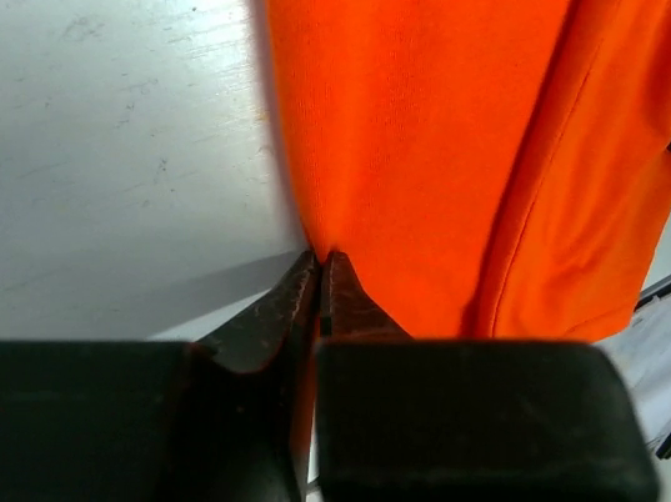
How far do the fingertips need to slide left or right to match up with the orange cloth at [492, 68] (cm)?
4.8 cm to the right.

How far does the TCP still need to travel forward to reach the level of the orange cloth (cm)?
3.6 cm.

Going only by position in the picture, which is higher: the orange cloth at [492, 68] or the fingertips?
The orange cloth at [492, 68].

